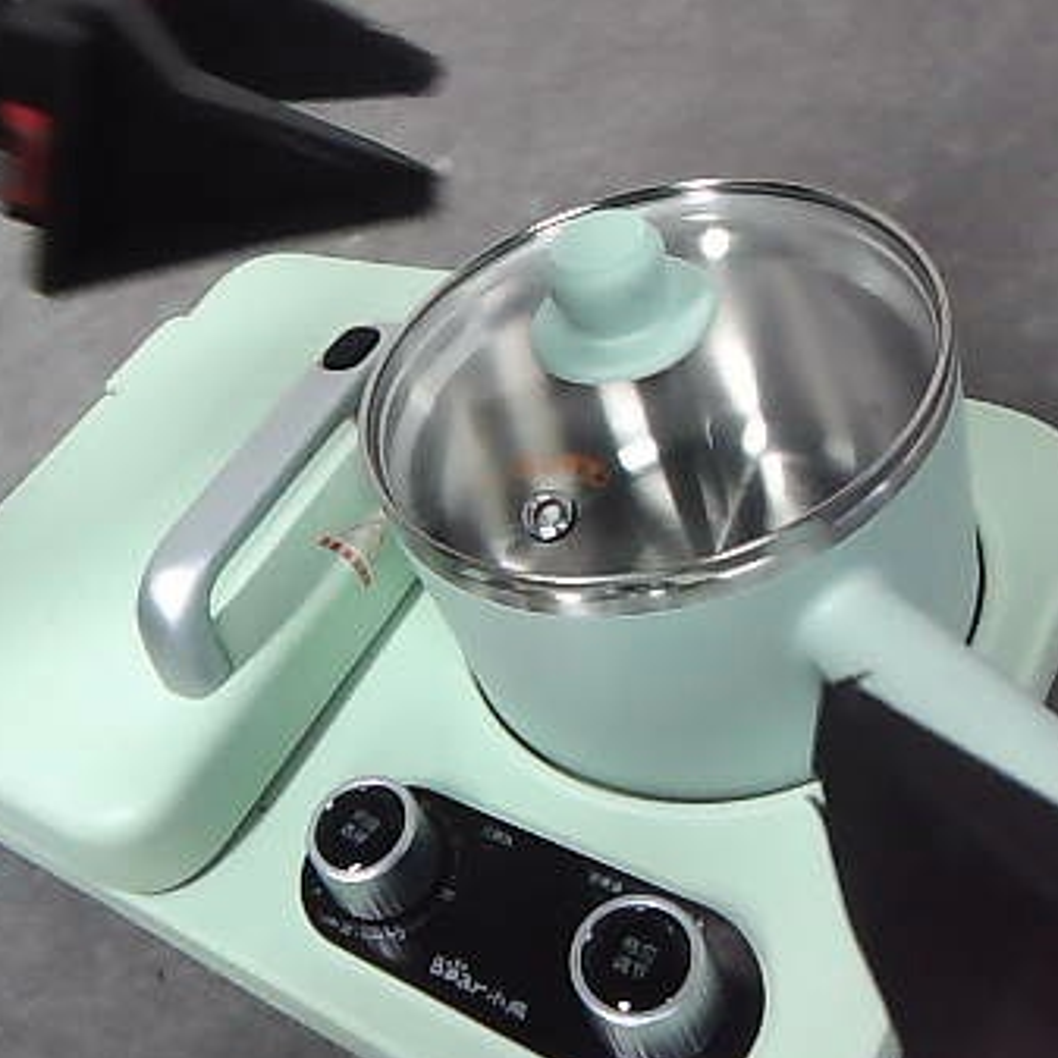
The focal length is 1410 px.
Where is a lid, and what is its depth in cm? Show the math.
Pixel: (676, 384)
Edges: (370, 469), (950, 318)
Span in pixels = √((950 - 370)² + (469 - 318)²) = 599 px
True span ≈ 15.5 cm
Depth = focal length · true span / span in pixels = 1410 · 15.5 / 599 = 36.5 cm
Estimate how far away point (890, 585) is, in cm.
33.8
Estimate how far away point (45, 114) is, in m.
0.296
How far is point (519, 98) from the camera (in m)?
0.796
